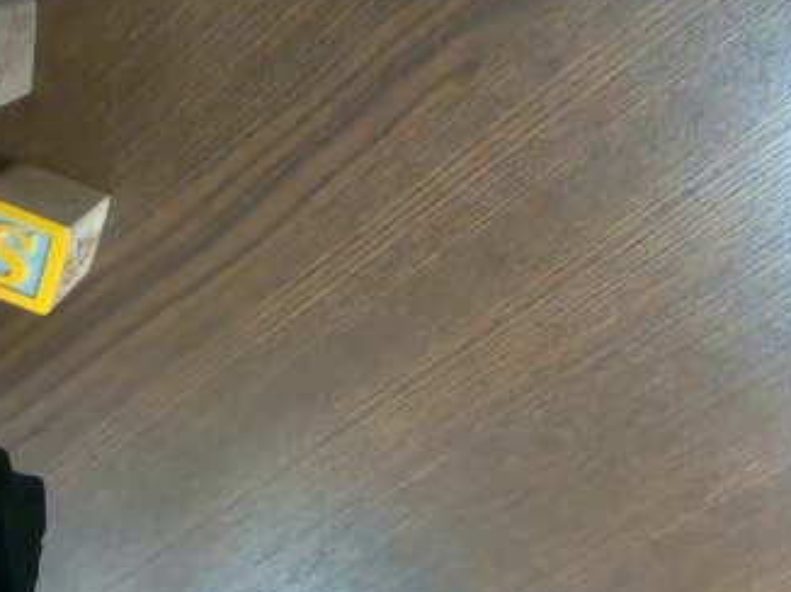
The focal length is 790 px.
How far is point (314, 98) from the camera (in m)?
0.239
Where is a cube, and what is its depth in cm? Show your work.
Pixel: (32, 222)
Edges: (6, 299), (48, 173)
Apparent size = sqrt((48 - 6)^2 + (299 - 173)^2) = 133 px
True size: about 4.0 cm
Distance = focal length * true size / apparent size = 790 * 4.0 / 133 = 23.8 cm
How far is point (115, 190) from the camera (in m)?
0.251
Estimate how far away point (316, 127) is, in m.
0.242
